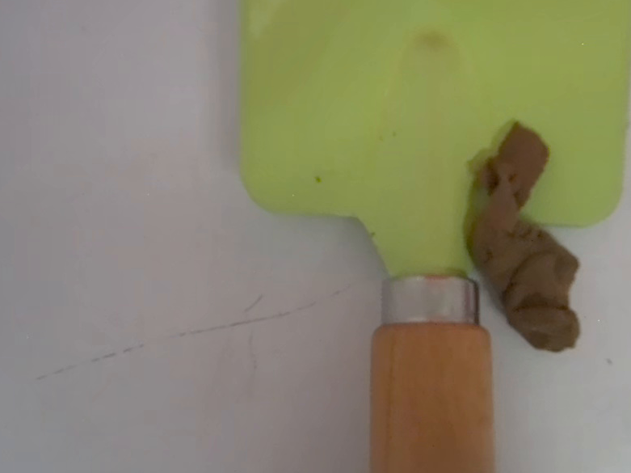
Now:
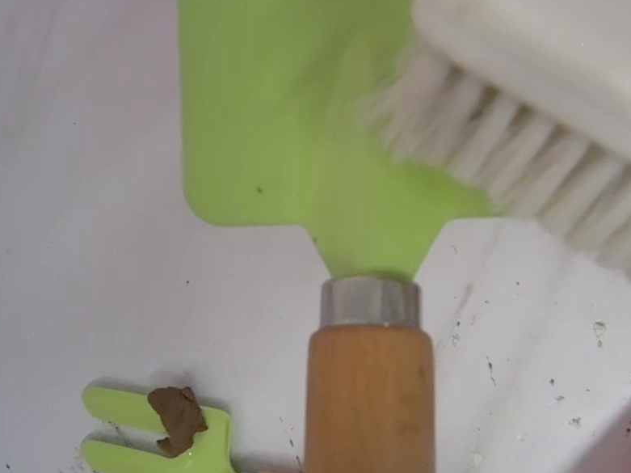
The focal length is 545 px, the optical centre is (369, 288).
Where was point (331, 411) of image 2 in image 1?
moved
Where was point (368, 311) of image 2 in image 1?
moved
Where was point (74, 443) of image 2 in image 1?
out of view
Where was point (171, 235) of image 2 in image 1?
out of view
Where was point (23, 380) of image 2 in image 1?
out of view
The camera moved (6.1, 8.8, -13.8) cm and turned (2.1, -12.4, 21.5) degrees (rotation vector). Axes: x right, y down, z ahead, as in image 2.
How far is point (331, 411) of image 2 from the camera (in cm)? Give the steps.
Same point in image 1: it moved, so can't triangulate
Depth ≈ 8.5 cm
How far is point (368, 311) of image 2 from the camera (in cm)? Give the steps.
Same point in image 1: it moved, so can't triangulate
Depth ≈ 8.5 cm
